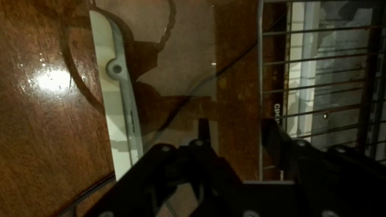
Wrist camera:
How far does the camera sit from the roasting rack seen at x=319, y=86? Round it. 0.22 metres, roughly.
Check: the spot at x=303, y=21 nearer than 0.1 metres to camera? no
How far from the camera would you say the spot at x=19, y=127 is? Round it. 0.18 metres.
